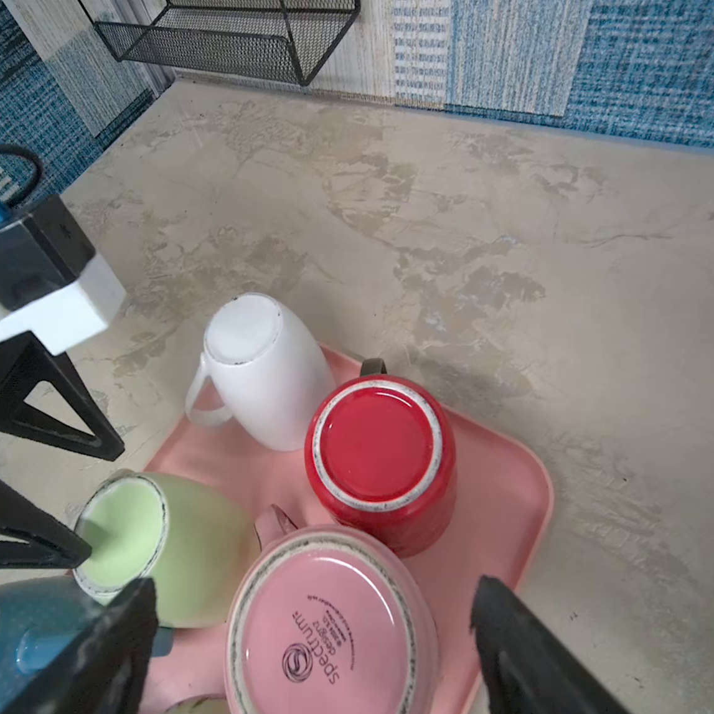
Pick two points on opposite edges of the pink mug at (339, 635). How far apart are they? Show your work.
Physical span ≈ 8.2 cm
Edges: (228, 635), (437, 635)
Span in the image = 437 - 228 = 209 px
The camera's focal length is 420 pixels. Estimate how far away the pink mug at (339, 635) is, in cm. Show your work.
Depth = focal length × physical span / span in the image = 420 × 8.2 / 209 = 16.5 cm
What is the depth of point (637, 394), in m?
0.29
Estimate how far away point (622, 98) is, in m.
0.41
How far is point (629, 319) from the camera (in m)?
0.32
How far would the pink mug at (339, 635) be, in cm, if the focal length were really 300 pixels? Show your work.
Depth = focal length × physical span / span in the image = 300 × 8.2 / 209 = 11.8 cm
